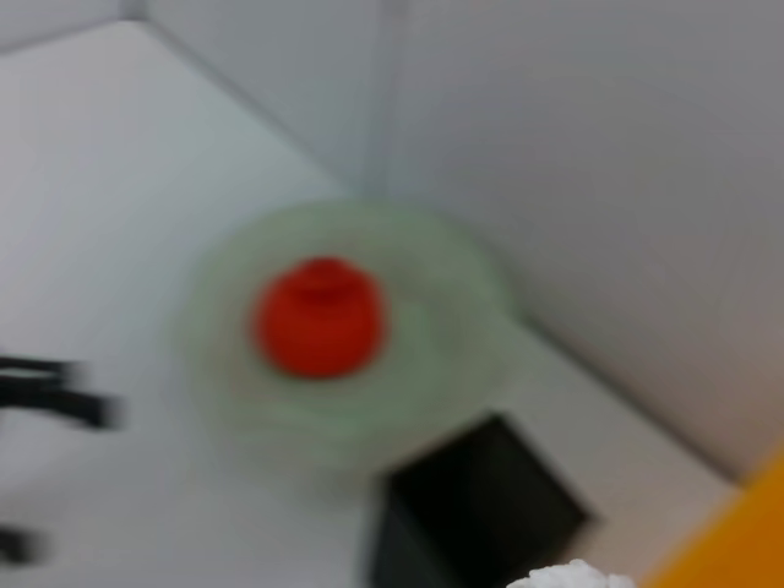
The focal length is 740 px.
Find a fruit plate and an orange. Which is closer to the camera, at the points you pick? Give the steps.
Fruit plate: at (471, 276), depth ≈ 52.7 cm
Orange: at (321, 314), depth ≈ 47.1 cm
Compare the depths: 47.1 < 52.7
Answer: orange
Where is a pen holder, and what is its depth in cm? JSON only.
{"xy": [478, 513], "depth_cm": 40.5}
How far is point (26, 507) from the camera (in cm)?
42.6
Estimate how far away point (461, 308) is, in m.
0.52
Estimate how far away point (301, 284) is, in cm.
46.8
